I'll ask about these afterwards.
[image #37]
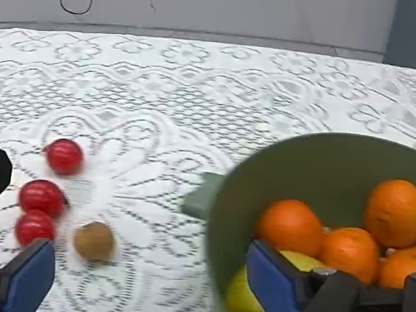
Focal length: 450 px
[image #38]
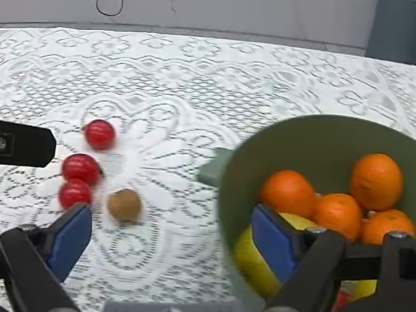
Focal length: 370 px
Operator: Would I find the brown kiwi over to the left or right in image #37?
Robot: left
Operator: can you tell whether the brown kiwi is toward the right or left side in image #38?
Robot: left
